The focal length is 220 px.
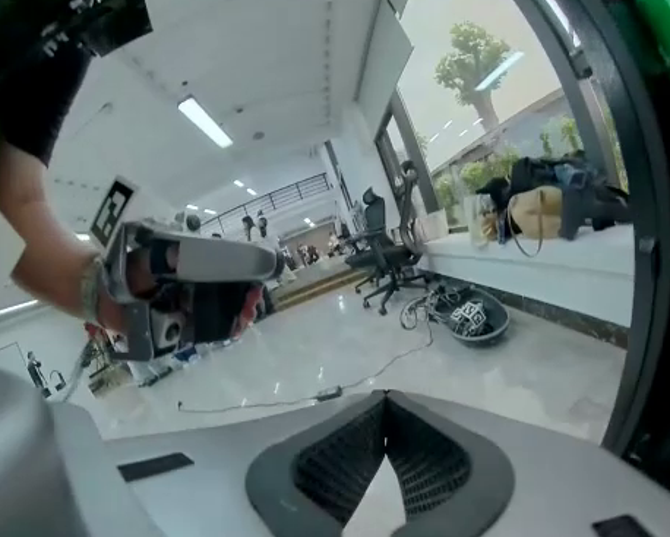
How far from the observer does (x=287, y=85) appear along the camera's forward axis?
2.494m

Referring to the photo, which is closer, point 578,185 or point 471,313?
point 578,185

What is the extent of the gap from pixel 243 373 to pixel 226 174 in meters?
3.763

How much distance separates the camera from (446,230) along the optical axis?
1.821 metres

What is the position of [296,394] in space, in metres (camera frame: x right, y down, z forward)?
(-0.235, 0.681, 1.125)

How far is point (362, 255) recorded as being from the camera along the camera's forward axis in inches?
76.57

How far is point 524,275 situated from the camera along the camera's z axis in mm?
800

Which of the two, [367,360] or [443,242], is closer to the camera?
[367,360]

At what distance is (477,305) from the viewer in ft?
3.057

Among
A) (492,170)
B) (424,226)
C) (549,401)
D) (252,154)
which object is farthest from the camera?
(252,154)

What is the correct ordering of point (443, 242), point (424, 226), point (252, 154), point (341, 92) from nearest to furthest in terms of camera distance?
point (443, 242) → point (424, 226) → point (341, 92) → point (252, 154)

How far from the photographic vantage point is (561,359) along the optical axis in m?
0.497

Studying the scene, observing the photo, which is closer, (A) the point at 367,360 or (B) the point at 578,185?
(B) the point at 578,185

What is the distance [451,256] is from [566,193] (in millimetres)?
1037

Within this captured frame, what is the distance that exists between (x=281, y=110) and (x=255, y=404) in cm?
357.8

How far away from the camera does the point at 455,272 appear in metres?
1.505

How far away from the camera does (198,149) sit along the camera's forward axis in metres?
3.054

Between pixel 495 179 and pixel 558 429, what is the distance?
1.113 m

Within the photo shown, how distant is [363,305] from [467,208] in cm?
138.9

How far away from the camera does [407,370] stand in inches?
36.36

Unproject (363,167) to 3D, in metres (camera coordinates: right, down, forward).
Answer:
(0.361, -1.430, 2.979)

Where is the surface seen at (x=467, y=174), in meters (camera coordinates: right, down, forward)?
(0.961, -0.730, 1.403)

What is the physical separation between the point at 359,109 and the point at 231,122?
1785mm
